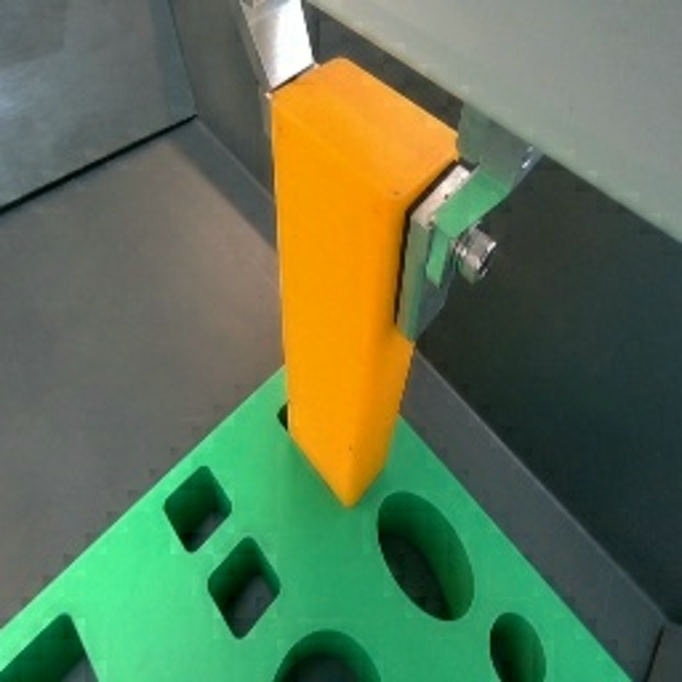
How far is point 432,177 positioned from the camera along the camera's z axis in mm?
108

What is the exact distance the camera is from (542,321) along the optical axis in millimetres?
264

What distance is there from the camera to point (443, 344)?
1.045 ft

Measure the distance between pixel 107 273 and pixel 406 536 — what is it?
0.28 meters

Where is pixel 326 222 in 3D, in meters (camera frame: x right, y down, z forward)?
(-0.002, -0.027, 0.125)

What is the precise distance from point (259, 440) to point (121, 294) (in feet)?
0.59

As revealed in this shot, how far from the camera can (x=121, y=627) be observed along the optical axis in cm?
18.6

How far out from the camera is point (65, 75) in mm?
395

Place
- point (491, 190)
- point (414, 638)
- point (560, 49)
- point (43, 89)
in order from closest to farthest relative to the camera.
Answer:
point (560, 49) → point (491, 190) → point (414, 638) → point (43, 89)

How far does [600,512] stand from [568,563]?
32 millimetres

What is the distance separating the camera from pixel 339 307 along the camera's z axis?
13.9cm

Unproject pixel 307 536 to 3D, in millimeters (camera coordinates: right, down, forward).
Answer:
(-13, 75, 212)

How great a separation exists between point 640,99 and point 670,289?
0.671 ft

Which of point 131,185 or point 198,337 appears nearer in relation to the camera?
point 198,337

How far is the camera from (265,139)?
388 mm

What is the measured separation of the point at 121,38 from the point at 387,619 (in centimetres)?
46.5

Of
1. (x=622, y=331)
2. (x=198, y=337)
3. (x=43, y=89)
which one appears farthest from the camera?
(x=43, y=89)

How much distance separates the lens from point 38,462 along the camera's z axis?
0.879 feet

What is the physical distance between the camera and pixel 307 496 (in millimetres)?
222

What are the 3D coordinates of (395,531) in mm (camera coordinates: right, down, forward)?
(39, 89, 257)

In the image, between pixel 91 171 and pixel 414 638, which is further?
pixel 91 171

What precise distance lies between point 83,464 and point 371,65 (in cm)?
27.3

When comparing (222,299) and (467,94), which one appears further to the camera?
(222,299)
